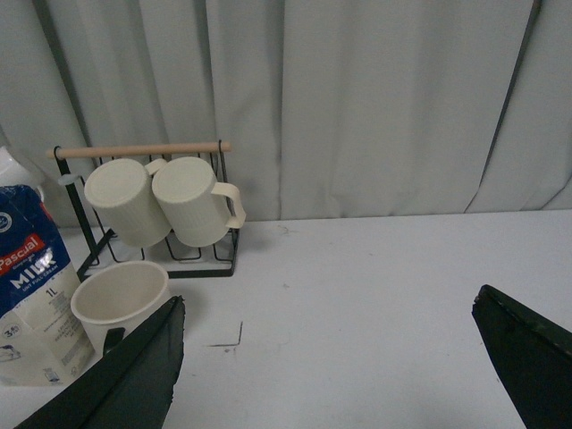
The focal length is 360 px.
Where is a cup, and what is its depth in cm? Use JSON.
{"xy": [121, 295], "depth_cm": 40.7}
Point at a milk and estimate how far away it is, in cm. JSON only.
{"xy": [37, 285], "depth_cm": 32.0}
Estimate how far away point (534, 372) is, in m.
0.08
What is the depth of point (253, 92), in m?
0.49
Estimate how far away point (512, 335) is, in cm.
8.4
